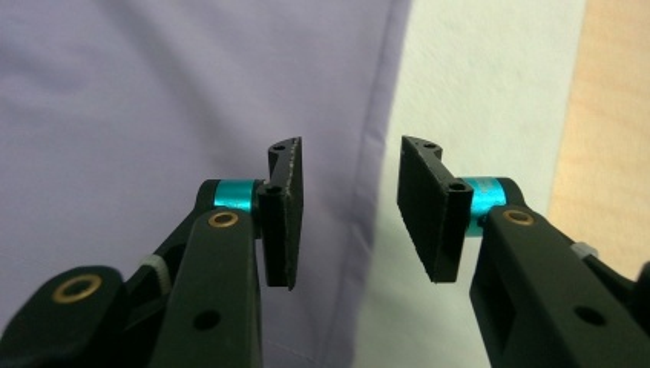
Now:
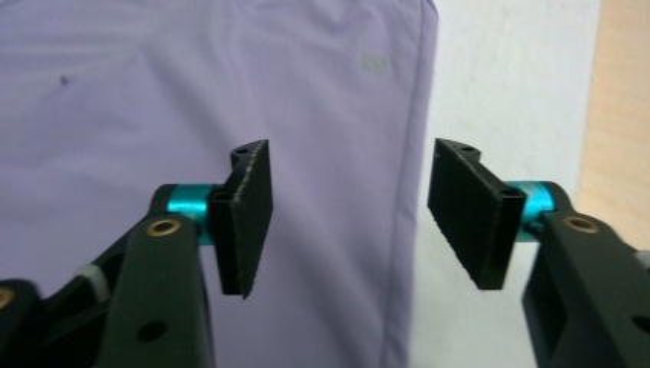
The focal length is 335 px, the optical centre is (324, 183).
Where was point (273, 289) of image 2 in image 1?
hidden
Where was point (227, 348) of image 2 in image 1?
hidden
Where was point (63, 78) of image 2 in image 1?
out of view
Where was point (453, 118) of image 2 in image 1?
[437, 21]
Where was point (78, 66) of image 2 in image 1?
out of view
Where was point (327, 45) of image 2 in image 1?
out of view
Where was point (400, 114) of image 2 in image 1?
[378, 16]
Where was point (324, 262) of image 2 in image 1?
hidden
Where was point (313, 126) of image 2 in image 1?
[277, 31]
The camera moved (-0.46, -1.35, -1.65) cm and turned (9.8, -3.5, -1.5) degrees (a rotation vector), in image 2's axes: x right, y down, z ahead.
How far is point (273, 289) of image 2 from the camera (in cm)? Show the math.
In image 1: hidden, so can't triangulate
Depth ~ 13.6 cm
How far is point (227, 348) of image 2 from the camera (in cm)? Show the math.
In image 1: hidden, so can't triangulate
Depth ~ 12.3 cm
